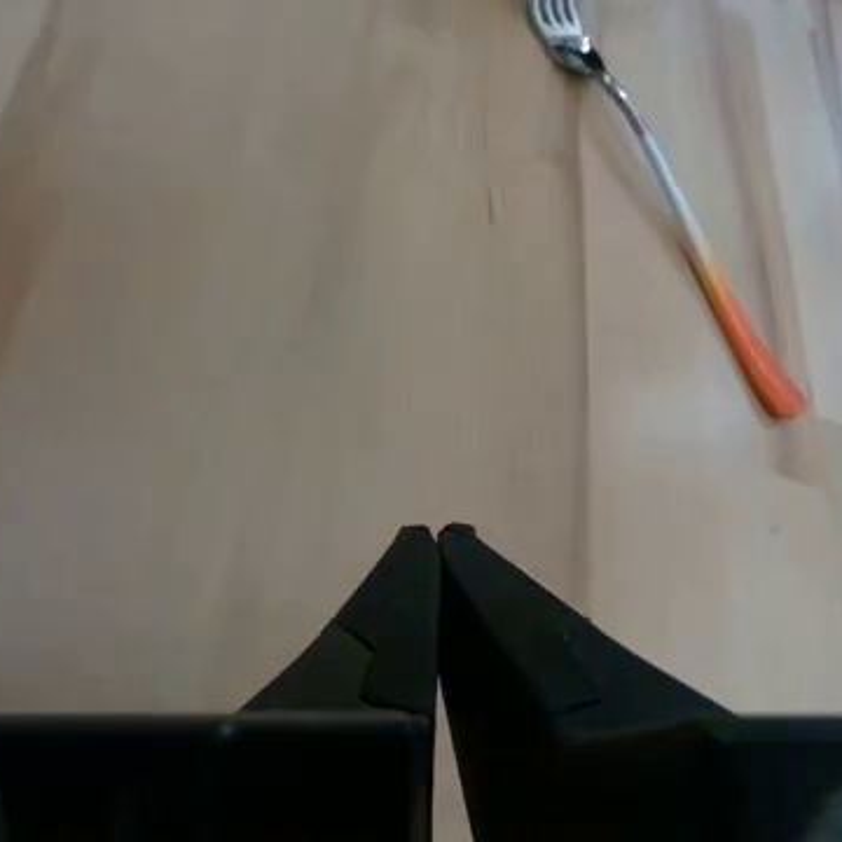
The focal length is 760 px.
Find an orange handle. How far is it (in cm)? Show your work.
Pixel: (775, 387)
Edges: (700, 278), (794, 417)
Apparent size = sqrt((794 - 700)^2 + (417 - 278)^2) = 168 px
Real size ≈ 5.0 cm
Depth = focal length * real size / apparent size = 760 * 5.0 / 168 = 22.6 cm
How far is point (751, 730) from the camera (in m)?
0.037
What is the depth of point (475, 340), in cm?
17.5
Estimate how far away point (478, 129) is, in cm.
20.2
